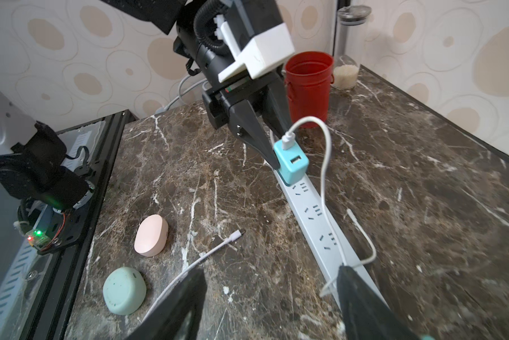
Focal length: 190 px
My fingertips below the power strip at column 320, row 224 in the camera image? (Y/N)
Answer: Y
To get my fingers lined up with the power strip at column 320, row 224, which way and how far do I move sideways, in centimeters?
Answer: 6.7cm to the right
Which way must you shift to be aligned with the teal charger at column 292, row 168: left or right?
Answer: right
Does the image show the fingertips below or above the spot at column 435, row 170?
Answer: below
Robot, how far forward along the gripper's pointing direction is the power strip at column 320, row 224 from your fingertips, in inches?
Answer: about 5.5in
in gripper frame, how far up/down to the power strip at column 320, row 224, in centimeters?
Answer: 9.2cm down
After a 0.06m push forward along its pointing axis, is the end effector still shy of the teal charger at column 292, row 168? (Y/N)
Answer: Y
